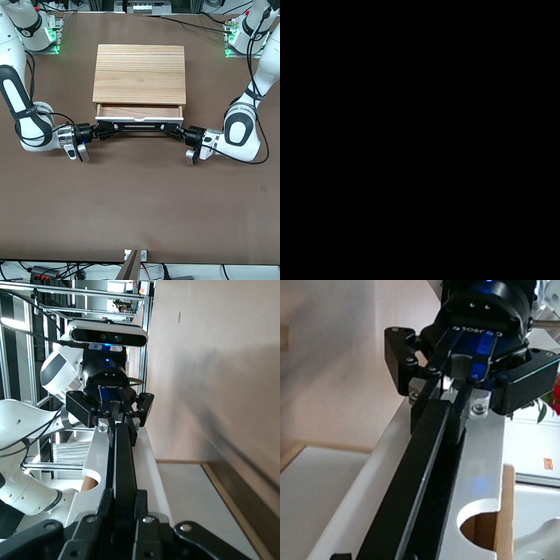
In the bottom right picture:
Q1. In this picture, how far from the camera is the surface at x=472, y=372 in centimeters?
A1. 29.4 cm

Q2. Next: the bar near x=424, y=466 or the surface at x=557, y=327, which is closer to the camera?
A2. the bar near x=424, y=466

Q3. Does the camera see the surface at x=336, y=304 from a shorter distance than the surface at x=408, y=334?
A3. no

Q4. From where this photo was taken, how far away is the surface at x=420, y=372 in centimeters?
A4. 31.0 cm

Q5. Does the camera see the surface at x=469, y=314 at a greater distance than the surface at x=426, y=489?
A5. yes

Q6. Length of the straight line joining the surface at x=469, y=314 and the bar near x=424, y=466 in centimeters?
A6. 16.1 cm

